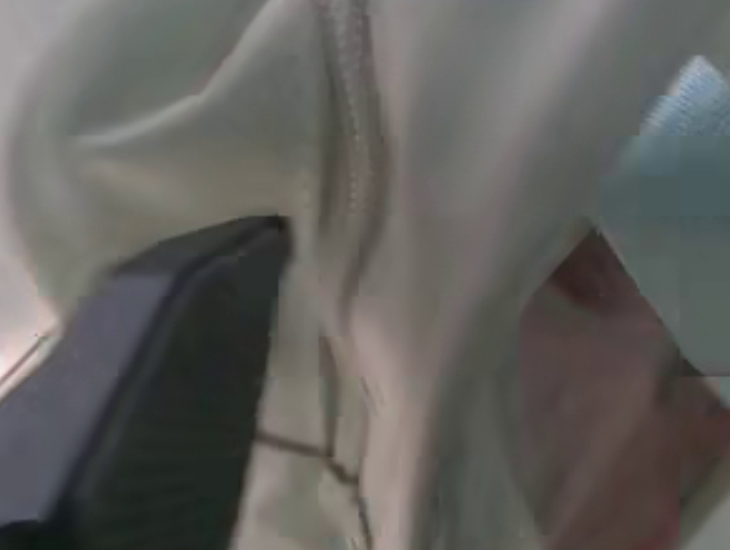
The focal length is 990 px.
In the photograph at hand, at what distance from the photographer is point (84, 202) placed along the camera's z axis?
0.381ft

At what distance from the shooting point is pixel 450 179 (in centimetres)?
9.3

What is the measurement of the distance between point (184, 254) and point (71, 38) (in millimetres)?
37

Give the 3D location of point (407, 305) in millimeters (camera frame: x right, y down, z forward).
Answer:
(5, 3, 103)

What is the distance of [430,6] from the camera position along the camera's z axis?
0.090 m

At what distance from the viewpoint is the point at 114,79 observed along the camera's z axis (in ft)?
0.365

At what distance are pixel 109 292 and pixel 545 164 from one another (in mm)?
37

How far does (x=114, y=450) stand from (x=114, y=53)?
2.23 inches

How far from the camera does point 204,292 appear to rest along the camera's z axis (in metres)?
0.084

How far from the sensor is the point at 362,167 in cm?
10.1

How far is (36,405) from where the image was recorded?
0.229ft

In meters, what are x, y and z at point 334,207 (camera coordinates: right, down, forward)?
(-0.003, -0.007, 0.105)

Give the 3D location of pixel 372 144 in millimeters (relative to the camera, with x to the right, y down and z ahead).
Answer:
(1, -13, 99)

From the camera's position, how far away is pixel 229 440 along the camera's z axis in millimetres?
89

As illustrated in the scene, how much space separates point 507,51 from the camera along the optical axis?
0.086m

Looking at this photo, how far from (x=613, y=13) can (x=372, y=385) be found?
0.170 ft

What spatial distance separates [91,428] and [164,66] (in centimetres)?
5.4
